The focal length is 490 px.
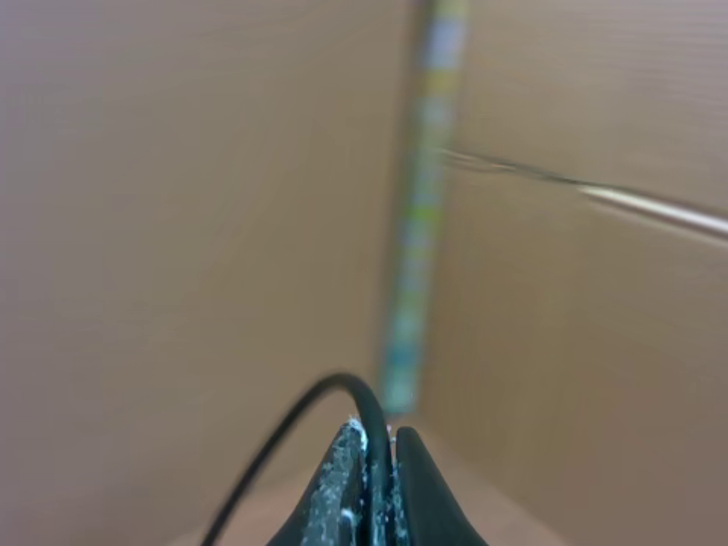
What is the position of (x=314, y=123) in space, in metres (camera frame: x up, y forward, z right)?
(0.163, 0.540, -0.053)

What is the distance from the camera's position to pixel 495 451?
68.9 centimetres

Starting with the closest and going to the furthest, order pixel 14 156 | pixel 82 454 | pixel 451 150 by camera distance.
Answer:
pixel 14 156 < pixel 82 454 < pixel 451 150

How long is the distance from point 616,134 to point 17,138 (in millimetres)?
530

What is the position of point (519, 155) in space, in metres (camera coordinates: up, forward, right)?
(0.140, 0.577, 0.186)

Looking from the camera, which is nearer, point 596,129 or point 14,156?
point 14,156

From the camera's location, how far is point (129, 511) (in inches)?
21.68

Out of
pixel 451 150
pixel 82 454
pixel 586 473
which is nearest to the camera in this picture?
pixel 82 454

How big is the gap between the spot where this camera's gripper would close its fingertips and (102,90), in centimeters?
41.4

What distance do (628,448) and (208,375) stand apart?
0.476 metres

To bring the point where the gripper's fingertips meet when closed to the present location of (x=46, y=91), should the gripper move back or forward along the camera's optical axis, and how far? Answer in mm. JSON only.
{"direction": "forward", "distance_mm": 283}

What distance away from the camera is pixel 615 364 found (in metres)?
0.525

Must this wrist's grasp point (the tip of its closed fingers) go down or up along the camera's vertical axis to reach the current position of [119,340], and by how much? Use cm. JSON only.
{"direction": "down", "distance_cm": 3.0}

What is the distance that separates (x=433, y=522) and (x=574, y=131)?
544 millimetres

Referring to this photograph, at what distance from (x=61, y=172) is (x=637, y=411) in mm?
596

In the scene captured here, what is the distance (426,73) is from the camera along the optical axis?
24.61 inches

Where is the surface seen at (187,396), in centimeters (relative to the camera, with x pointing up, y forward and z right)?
(-13.6, 55.0, -19.3)

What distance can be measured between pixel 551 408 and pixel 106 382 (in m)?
0.500

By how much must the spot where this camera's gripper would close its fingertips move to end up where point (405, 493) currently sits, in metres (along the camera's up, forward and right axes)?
(0.004, -0.027, 0.001)

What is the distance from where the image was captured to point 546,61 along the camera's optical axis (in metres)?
0.531

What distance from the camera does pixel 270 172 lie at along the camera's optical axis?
52.4 centimetres

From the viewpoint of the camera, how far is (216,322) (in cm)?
54.3

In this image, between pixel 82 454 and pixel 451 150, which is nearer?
pixel 82 454

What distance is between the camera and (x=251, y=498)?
652 millimetres

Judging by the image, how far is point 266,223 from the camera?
0.542 m

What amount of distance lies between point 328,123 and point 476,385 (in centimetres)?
40.8

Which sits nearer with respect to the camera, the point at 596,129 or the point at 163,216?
the point at 163,216
